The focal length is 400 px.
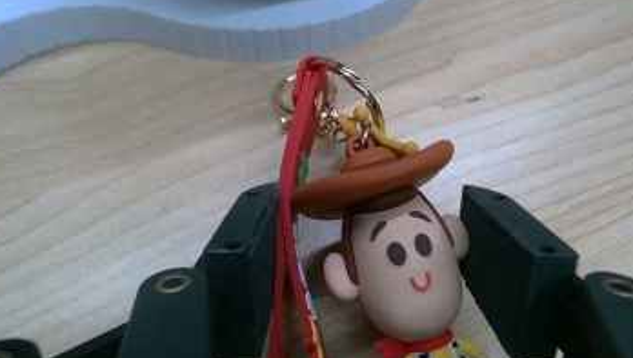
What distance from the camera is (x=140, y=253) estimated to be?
120mm

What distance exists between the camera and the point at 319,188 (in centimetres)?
8.2

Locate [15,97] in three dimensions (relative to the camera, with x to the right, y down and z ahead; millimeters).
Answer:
(-110, -30, 150)

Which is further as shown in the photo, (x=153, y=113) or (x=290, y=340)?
(x=153, y=113)

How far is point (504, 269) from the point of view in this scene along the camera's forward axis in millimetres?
73

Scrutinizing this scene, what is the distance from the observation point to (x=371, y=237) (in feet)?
0.254

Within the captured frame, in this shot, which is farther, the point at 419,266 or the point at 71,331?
the point at 71,331

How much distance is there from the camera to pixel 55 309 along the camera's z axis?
11.2 cm

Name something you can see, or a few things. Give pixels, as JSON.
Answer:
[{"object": "red strap", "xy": [284, 240]}]

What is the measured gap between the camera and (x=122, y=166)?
0.442 feet

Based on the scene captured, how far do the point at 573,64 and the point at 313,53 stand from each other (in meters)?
0.107

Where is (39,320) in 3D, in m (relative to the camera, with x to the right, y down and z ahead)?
(-0.076, 0.039, 0.110)

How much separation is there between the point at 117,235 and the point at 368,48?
11.6cm

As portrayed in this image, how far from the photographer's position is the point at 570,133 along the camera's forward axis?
0.464ft

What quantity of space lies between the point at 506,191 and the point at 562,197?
0.019 metres

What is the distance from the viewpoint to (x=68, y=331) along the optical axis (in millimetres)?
109

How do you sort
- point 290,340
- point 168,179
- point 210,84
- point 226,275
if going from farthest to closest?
point 210,84, point 168,179, point 290,340, point 226,275

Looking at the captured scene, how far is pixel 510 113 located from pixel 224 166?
10.6cm
